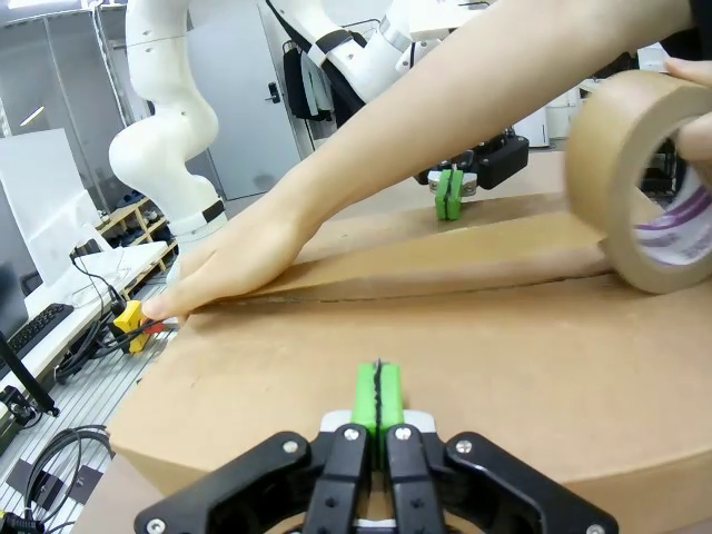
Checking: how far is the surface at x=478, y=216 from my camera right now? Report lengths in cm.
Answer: About 29.6cm.
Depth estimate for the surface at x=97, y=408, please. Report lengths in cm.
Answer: About 57.9cm.
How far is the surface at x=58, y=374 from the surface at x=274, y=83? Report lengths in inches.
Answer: About 134.8in.
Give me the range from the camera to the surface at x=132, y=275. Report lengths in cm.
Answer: About 90.3cm.
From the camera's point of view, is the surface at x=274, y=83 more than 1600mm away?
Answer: Yes.
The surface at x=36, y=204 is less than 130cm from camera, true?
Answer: Yes.
